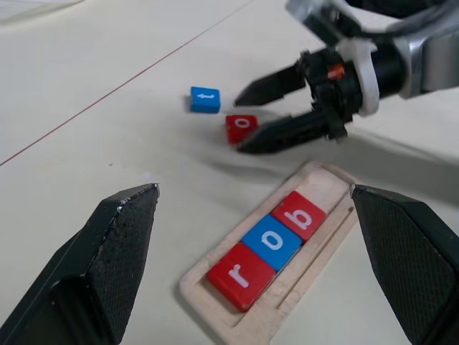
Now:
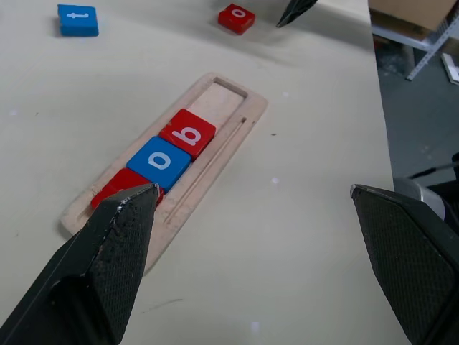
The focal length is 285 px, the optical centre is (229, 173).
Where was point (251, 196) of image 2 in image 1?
[361, 293]
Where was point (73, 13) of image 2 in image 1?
[202, 94]
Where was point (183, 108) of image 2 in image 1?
[294, 189]
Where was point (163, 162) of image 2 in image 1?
[275, 243]
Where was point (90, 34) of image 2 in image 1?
[212, 112]
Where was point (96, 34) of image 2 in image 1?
[217, 112]
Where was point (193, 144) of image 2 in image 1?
[304, 227]
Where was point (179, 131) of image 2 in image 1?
[291, 213]
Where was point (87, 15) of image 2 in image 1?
[212, 96]
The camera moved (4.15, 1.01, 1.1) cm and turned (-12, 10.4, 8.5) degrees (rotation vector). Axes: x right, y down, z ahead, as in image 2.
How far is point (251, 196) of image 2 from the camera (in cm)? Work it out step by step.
In image 1: (361, 293)
Lens distortion: small
Corrected for the turn = (361, 293) rotated by (12, -10.4, -8.5) degrees = (307, 208)
Parallax in x = 307 - 251 = 56 px
Pixels from centre = 307 - 229 = 78 px
Depth = (focal length · move right - pixels from centre · move ahead) / parallax = (285 · 4.15 - 78 · 1.1) / 56 = (1182.75 - 85.8) / 56 = 1096.95 / 56 = 19.6 cm
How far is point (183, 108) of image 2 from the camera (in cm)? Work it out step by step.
In image 1: (294, 189)
Lens distortion: small
Corrected for the turn = (294, 189) rotated by (12, -10.4, -8.5) degrees = (239, 123)
Parallax in x = 239 - 183 = 56 px
Pixels from centre = 239 - 229 = 10 px
Depth = (focal length · move right - pixels from centre · move ahead) / parallax = (285 · 4.15 - 10 · 1.1) / 56 = (1182.75 - 11) / 56 = 1171.75 / 56 = 20.9 cm
